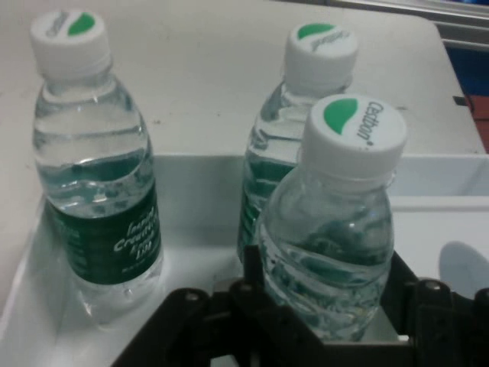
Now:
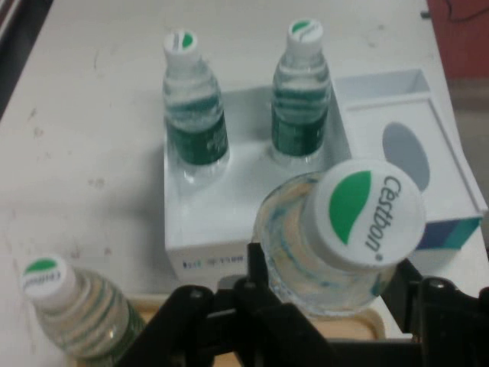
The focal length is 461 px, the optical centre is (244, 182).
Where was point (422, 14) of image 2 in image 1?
[457, 99]
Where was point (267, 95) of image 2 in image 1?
[236, 173]
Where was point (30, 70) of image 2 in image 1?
out of view
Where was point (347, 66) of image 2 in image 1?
hidden
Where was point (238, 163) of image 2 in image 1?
[178, 281]
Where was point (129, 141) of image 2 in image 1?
[3, 226]
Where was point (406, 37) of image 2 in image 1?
[438, 124]
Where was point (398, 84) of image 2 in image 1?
[449, 179]
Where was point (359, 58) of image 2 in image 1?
hidden
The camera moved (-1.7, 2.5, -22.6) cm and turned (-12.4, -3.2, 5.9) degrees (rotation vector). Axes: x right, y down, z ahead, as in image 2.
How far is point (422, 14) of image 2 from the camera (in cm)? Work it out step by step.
In image 1: (457, 99)
Lens distortion: small
With the camera's turn undone = (457, 99) rotated by (12.4, 3.2, -5.9) degrees = (490, -40)
Disparity in x = 490 - 422 = 68 px
Pixels from centre = 490 - 244 = 246 px
Depth = (focal length * move right - pixels from centre * move ahead) / disparity = (461 * (-1.7) - 246 * (-22.6)) / 68 = (-783.7 - (-5559.6)) / 68 = 4775.9 / 68 = 70.2 cm
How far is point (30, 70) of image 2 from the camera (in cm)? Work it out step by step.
In image 1: out of view, so can't triangulate
Depth: about 67.7 cm
